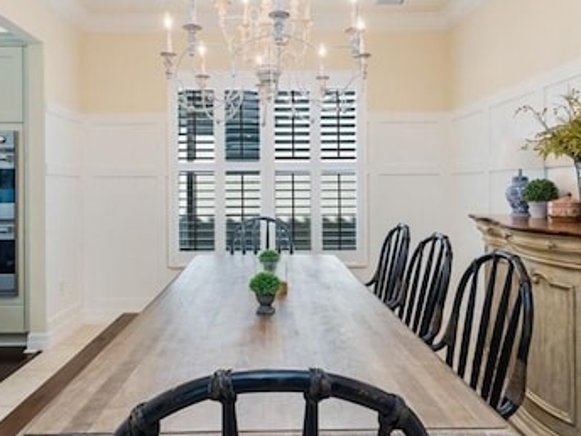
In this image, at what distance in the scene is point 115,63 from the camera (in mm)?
5146

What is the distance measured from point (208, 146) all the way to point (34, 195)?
5.47 feet

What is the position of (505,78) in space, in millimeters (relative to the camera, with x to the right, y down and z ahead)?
(1594, -1038, 4079)

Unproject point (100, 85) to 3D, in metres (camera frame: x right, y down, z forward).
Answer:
(-1.82, -1.27, 5.15)

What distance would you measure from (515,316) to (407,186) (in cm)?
377

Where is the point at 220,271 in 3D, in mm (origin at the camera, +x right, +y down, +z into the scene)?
(-392, 293, 3050)

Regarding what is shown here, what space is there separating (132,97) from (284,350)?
414 cm

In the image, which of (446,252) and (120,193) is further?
(120,193)

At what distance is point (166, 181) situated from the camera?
522 centimetres

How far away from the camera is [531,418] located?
2734 millimetres

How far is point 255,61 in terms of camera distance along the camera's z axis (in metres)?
2.84

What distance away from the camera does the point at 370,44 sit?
5213mm

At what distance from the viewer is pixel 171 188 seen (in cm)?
524

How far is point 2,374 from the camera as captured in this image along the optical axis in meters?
3.80

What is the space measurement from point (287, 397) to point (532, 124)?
3.09 metres

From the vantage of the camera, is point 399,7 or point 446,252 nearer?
point 446,252

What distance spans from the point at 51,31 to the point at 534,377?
14.0ft

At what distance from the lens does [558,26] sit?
10.9 ft

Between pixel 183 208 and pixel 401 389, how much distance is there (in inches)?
166

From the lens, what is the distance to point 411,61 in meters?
5.25
